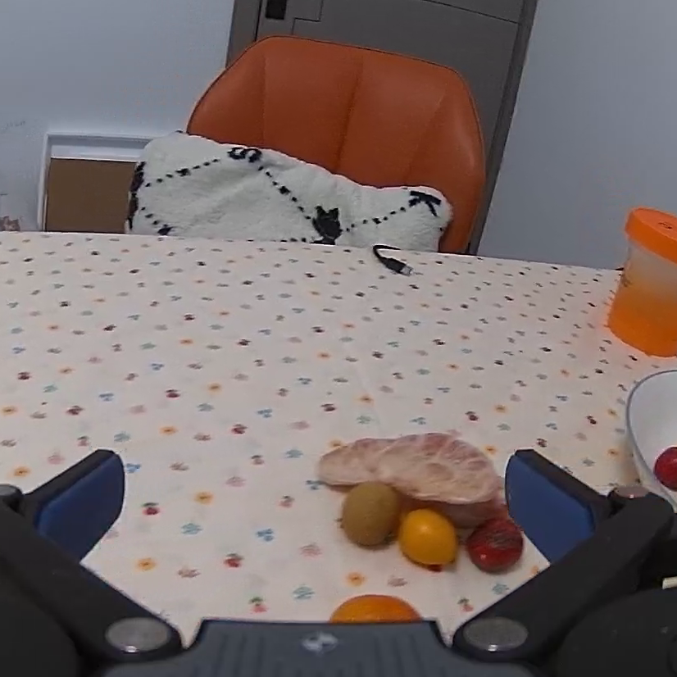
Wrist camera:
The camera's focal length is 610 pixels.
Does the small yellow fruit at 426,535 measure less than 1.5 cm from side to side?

No.

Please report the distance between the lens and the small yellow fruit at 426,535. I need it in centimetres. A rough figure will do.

The camera is 25 cm from the small yellow fruit at 426,535.

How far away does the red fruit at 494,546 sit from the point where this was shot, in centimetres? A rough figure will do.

That's 25 cm.

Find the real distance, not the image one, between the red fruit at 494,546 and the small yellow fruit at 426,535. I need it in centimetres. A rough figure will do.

Estimated: 3 cm.

